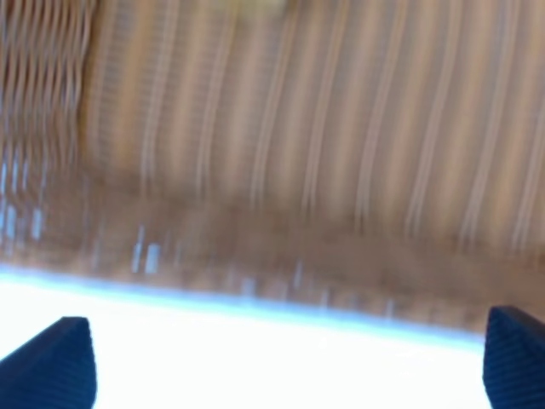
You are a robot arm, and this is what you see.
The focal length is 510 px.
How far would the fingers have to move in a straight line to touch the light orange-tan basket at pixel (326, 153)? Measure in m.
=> About 0.141 m.
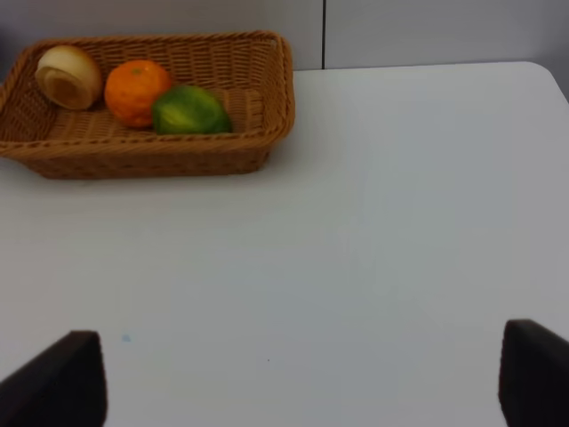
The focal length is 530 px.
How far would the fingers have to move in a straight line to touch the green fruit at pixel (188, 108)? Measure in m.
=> About 0.419 m.
